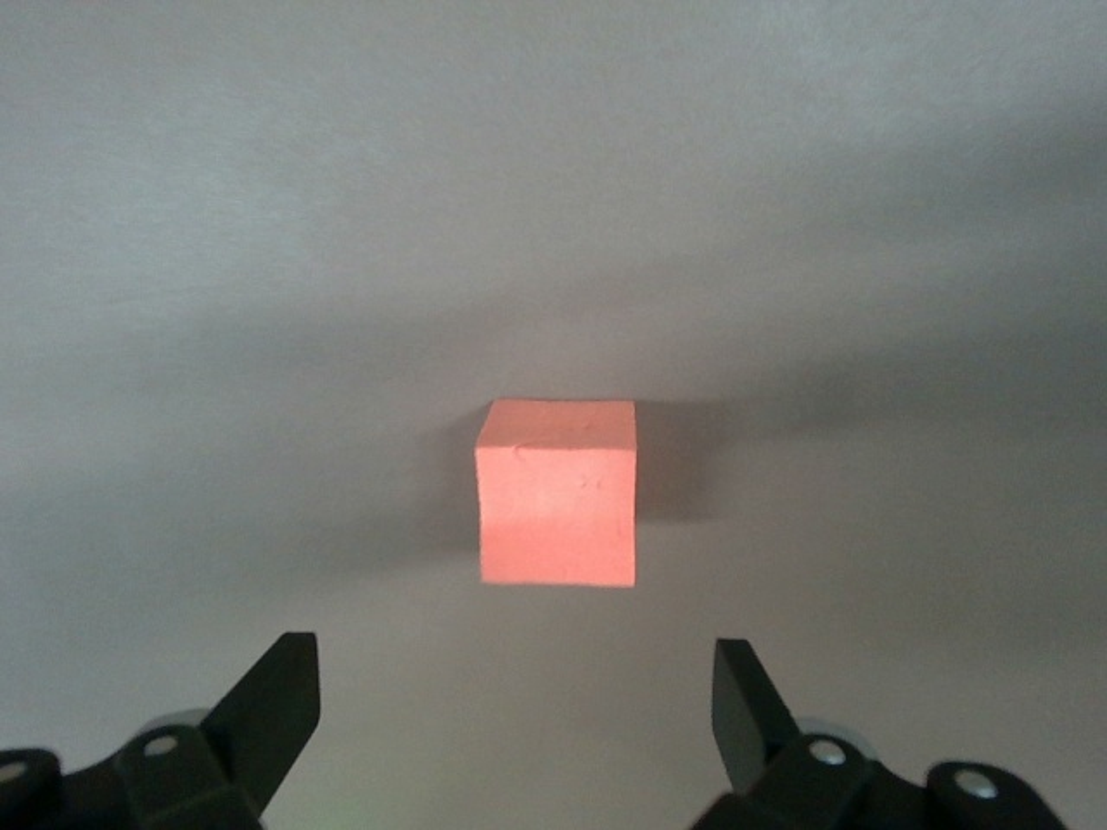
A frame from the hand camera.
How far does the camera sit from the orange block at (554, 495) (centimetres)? 25.0
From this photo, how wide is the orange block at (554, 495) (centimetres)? 5.9
